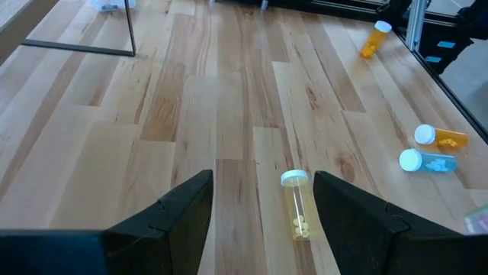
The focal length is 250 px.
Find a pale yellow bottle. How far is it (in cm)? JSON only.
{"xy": [303, 221], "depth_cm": 23.6}
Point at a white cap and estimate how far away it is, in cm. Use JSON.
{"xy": [424, 136], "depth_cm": 32.8}
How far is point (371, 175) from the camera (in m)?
0.289
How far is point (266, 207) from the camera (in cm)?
24.1
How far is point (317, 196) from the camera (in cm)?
10.2
